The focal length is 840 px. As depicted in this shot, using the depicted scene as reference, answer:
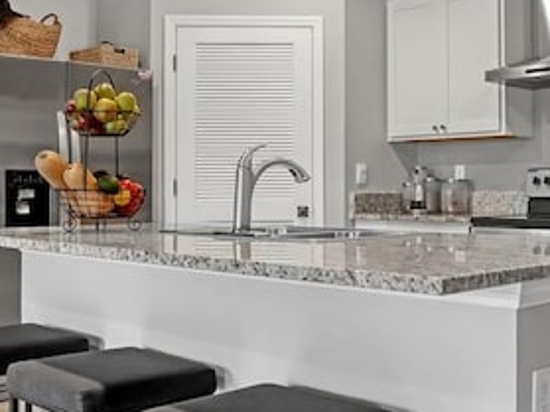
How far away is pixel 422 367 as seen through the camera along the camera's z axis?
178cm

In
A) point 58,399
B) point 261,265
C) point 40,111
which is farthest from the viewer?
point 40,111

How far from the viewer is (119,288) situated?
271 centimetres

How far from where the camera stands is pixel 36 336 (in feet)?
8.95

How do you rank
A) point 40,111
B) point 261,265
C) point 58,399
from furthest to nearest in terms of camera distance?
point 40,111 > point 58,399 > point 261,265

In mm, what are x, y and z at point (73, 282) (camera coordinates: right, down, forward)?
(-697, 269, 2954)

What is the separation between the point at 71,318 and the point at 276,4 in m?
2.79

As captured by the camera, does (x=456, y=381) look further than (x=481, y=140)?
No

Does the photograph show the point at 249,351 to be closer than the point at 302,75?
Yes

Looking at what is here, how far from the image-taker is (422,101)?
17.1ft

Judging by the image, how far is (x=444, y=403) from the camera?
5.69ft

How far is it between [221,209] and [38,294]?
6.72 ft

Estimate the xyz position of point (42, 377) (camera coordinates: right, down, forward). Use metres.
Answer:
(-0.60, 0.44, 2.18)

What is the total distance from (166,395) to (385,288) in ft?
3.06

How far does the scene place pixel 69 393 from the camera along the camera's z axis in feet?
6.75

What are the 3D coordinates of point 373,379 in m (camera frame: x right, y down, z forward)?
(0.23, 0.40, 1.89)

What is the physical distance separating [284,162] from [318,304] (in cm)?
57

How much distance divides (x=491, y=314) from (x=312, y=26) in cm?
372

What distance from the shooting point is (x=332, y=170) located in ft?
16.9

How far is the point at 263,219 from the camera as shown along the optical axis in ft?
16.7

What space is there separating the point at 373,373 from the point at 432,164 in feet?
12.8

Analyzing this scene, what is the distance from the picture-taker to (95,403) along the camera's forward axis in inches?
79.6

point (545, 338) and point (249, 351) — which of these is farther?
point (249, 351)
